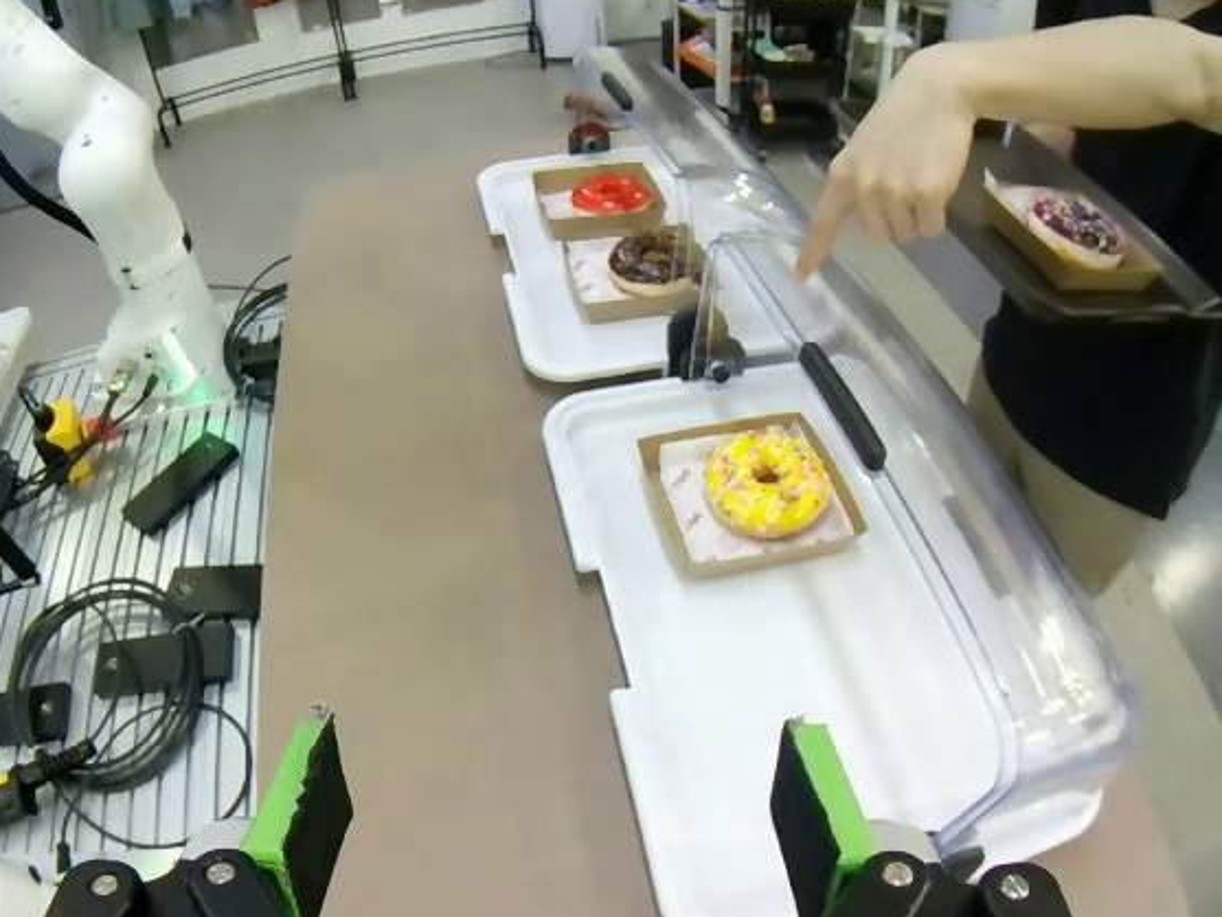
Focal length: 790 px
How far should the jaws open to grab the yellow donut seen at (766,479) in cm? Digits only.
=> 9.4
